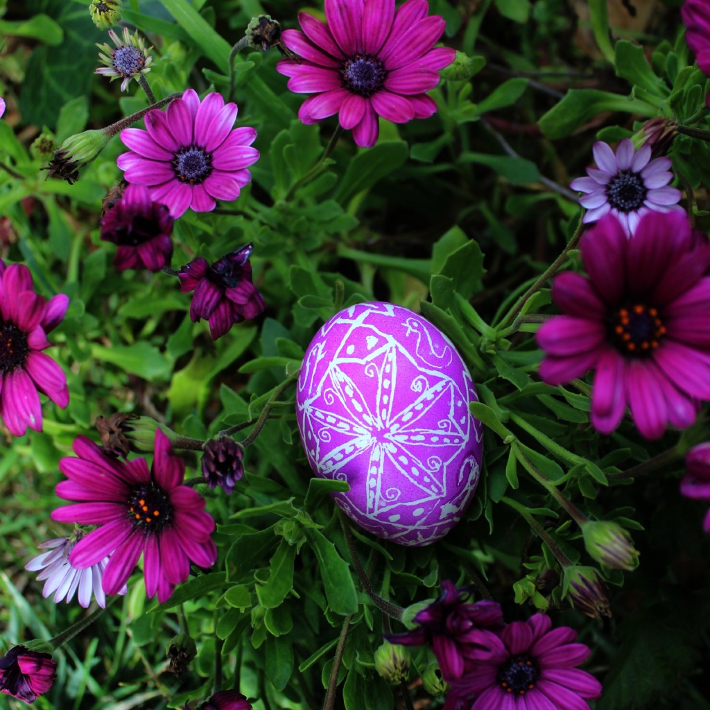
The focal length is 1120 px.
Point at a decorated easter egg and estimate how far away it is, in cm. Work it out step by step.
Location: (390, 421)
Endpoints: (353, 306), (428, 543)
Apparent span = sqrt((428 - 353)**2 + (543 - 306)**2) = 249 px
Physical span ~ 6.2 cm
Depth = focal length * physical span / apparent span = 1120 * 6.2 / 249 = 27.9 cm
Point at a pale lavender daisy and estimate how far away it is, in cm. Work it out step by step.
Location: (626, 184)
Endpoints: (569, 184), (680, 191)
Apparent span = sqrt((680 - 569)**2 + (191 - 184)**2) = 111 px
Physical span ~ 2.8 cm
Depth = focal length * physical span / apparent span = 1120 * 2.8 / 111 = 28.3 cm
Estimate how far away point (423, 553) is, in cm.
30.3
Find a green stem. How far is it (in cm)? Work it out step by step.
Location: (543, 276)
Endpoints: (499, 328), (583, 225)
Apparent span = sqrt((583 - 499)**2 + (328 - 225)**2) = 133 px
Physical span ~ 3.3 cm
Depth = focal length * physical span / apparent span = 1120 * 3.3 / 133 = 27.8 cm
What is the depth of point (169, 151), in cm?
28.2
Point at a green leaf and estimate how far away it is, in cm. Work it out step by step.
Location: (587, 110)
Endpoints: (537, 121), (655, 107)
Apparent span = sqrt((655 - 537)**2 + (121 - 107)**2) = 119 px
Physical span ~ 3.6 cm
Depth = focal length * physical span / apparent span = 1120 * 3.6 / 119 = 33.9 cm
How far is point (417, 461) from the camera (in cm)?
27.6
